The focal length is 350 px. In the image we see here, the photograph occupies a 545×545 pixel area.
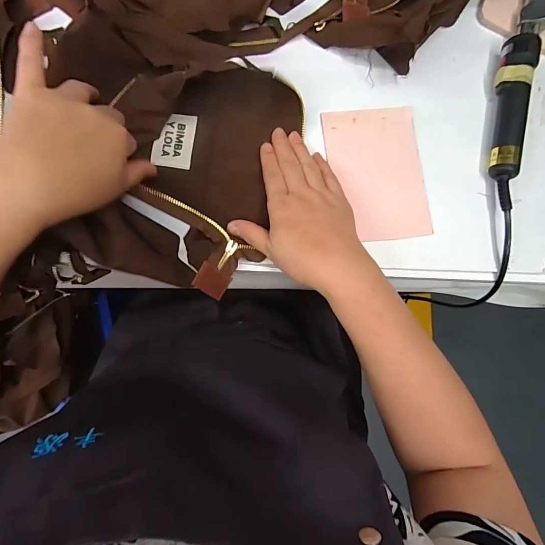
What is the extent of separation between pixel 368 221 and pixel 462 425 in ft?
0.681

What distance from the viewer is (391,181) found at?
37.6cm

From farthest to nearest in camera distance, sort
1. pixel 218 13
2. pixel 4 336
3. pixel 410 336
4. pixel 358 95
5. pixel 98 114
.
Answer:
pixel 4 336
pixel 358 95
pixel 218 13
pixel 410 336
pixel 98 114

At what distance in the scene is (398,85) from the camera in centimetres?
38.7

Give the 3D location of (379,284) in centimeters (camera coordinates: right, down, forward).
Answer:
(9.3, 0.9, 29.8)

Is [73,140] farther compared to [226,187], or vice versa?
[226,187]

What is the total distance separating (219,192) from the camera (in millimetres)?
366

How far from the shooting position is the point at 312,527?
203 mm

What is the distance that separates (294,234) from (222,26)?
22.4cm

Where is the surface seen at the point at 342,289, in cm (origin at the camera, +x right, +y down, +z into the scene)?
(6.0, 1.3, 29.4)

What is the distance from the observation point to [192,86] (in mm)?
359

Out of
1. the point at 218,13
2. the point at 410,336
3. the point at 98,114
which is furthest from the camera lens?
the point at 218,13

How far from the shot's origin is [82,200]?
25.7 centimetres

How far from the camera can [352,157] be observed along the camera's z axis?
1.231 feet

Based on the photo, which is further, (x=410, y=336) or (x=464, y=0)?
(x=464, y=0)

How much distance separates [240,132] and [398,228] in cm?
20.0

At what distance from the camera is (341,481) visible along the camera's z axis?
225 millimetres

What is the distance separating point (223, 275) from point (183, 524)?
21.1 cm

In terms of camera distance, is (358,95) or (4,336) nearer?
(358,95)

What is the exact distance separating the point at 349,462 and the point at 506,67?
429 millimetres

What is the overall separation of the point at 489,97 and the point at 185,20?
35.0 centimetres

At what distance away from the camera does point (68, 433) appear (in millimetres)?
234

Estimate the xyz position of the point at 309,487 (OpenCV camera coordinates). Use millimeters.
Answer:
(23, 131, 221)
